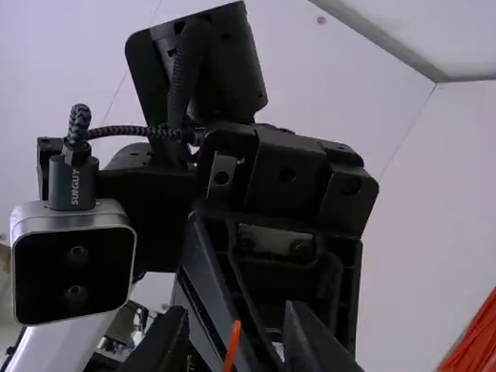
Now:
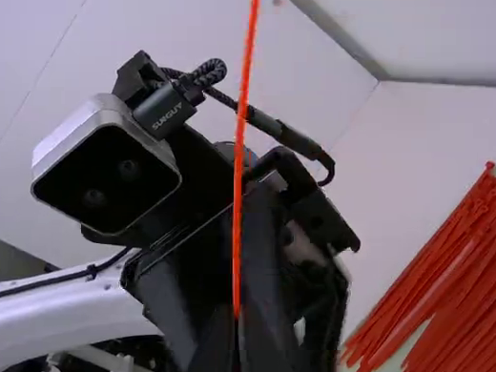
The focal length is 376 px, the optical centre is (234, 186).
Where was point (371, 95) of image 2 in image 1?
[431, 99]
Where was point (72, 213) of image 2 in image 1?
on the gripper
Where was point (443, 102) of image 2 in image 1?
out of view
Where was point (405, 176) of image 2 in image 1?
[483, 182]
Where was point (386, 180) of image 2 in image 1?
[461, 187]
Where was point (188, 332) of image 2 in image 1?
moved
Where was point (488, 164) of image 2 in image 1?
out of view
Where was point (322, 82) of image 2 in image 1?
[377, 93]
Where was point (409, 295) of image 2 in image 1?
out of view
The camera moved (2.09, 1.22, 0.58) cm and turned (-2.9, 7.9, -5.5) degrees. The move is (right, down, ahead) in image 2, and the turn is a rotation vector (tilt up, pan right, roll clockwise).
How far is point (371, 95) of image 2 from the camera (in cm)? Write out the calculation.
In image 1: (431, 99)
Lens distortion: small
With the camera's turn undone = (431, 99) rotated by (2.9, -7.9, 5.5) degrees = (379, 101)
Parallax in x = 379 - 371 = 8 px, too small to triangulate
Depth by eye ≈ 86.5 cm
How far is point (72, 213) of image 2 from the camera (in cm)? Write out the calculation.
In image 1: it moves with the camera, so can't triangulate
Depth by eye ≈ 14.6 cm
